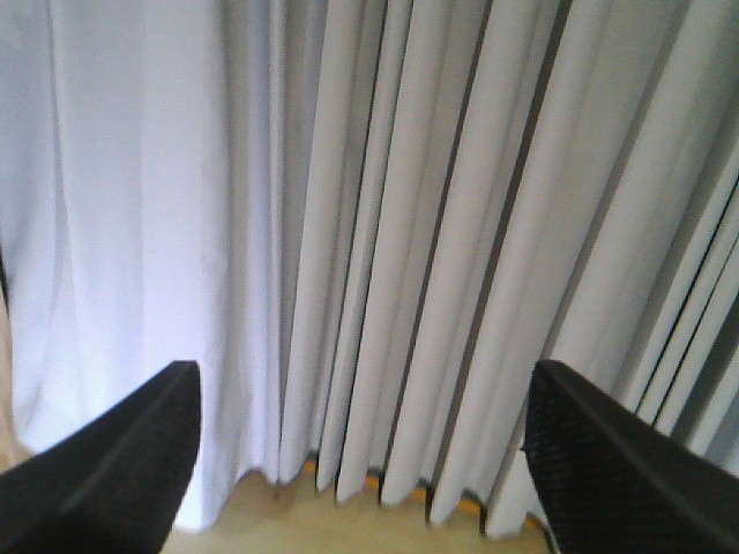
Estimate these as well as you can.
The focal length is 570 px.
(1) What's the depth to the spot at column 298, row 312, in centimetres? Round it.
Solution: I'd estimate 109 centimetres.
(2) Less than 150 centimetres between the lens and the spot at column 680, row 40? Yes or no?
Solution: Yes
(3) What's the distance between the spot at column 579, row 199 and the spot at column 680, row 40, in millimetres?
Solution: approx 267 millimetres
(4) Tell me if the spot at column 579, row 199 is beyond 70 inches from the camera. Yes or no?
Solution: No
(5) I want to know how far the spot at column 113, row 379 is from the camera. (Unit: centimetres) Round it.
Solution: Depth: 103 centimetres.
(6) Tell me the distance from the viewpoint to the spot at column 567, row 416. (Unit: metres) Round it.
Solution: Approximately 0.10 metres.
